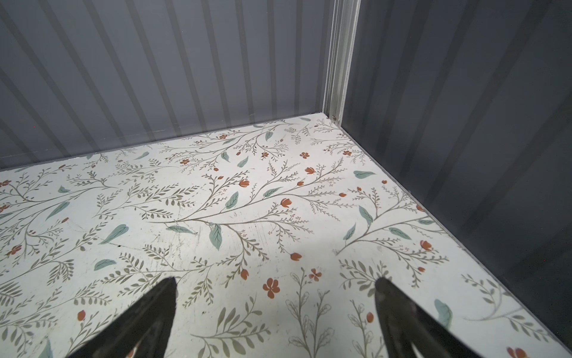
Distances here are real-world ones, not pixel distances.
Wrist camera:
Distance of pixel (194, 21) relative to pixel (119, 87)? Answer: 18.1 centimetres
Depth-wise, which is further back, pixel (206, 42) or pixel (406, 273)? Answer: pixel (206, 42)
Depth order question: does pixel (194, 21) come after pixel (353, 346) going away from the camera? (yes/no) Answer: yes
